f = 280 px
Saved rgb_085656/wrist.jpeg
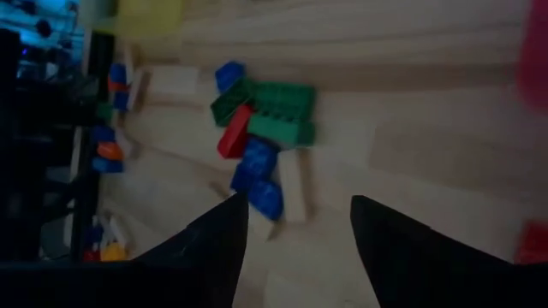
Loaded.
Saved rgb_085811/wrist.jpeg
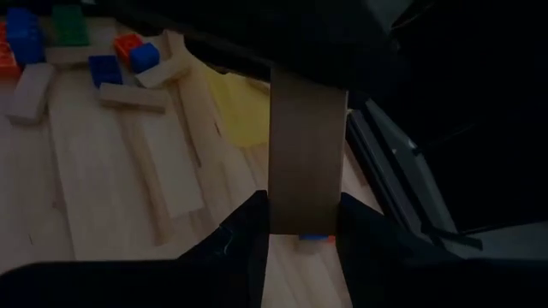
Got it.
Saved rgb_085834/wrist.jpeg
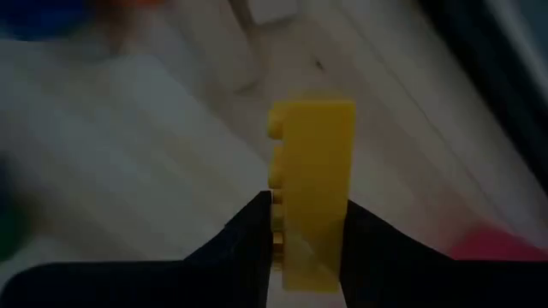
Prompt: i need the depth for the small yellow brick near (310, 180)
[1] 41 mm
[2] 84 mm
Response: [2]

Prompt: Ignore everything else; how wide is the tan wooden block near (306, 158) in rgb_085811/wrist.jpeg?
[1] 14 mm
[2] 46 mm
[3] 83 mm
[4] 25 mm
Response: [4]

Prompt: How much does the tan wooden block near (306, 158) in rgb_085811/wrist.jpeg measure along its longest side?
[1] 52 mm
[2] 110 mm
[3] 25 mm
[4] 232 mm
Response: [1]

